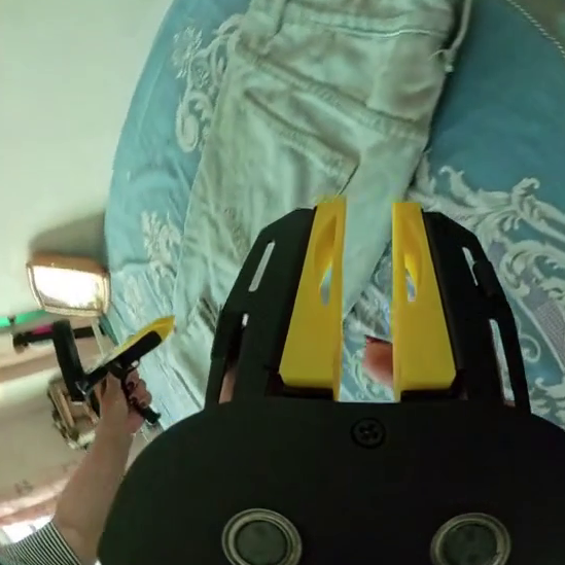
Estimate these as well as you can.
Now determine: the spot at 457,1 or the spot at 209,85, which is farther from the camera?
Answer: spot at 209,85
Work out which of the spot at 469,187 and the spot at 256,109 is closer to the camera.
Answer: spot at 469,187
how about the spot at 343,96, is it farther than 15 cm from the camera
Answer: yes
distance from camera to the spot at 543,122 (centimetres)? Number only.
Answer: 13.0
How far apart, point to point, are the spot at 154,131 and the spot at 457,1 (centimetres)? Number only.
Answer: 65.6
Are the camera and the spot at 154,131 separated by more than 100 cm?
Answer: no
